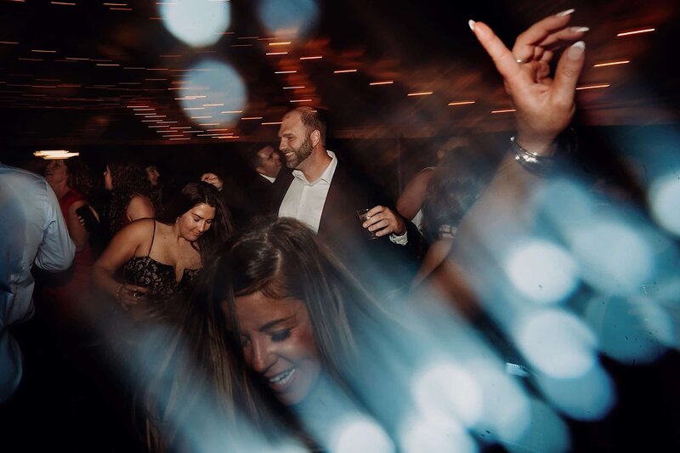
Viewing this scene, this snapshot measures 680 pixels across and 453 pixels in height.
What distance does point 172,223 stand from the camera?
3.20m

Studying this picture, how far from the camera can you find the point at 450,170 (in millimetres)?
2531

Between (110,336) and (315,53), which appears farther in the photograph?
(315,53)

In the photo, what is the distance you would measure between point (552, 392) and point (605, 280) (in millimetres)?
441

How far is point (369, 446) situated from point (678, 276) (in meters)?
1.09

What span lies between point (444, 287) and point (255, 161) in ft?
11.8

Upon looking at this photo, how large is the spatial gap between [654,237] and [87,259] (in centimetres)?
380

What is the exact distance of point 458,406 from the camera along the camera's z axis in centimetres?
119

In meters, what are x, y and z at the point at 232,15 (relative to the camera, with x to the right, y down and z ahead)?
(-1.26, -2.47, 5.21)

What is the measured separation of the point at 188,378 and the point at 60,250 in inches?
59.7

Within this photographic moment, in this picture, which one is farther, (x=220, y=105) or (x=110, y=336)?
(x=220, y=105)

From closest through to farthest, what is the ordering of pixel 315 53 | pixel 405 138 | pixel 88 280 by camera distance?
pixel 88 280 → pixel 315 53 → pixel 405 138

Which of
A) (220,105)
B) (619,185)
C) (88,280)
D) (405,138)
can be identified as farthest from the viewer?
(220,105)

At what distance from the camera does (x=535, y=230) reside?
109cm

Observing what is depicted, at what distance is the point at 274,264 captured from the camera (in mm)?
1308

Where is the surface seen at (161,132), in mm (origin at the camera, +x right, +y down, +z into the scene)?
(-4511, -2379, 11234)

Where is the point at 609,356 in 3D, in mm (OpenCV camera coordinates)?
(715, 346, 1185)

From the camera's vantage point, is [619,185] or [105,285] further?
[105,285]

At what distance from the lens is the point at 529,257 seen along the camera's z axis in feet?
3.80

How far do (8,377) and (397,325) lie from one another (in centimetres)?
183

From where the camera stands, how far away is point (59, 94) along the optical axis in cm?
830

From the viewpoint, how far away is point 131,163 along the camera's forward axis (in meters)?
4.16

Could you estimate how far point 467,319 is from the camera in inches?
51.5
